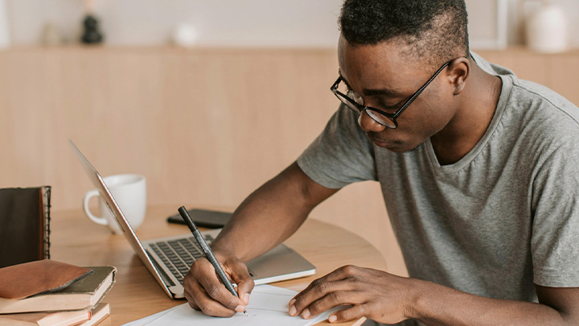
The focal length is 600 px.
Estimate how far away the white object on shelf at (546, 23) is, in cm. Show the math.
Endpoints: (546, 0), (546, 53)
Real size ≈ 21.1 cm
Size in the image = 53 - 0 = 53 px
Distance = focal length × real size / size in the image = 600 × 21.1 / 53 = 238.9 cm
